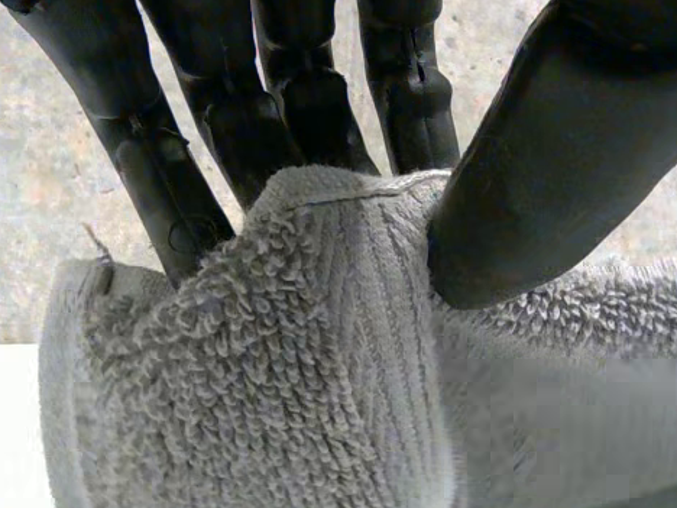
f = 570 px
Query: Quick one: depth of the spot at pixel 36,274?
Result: 55.5 centimeters
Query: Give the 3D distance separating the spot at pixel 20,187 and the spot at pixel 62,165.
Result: 4.1 centimeters
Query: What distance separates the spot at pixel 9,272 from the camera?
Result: 54.8 centimeters
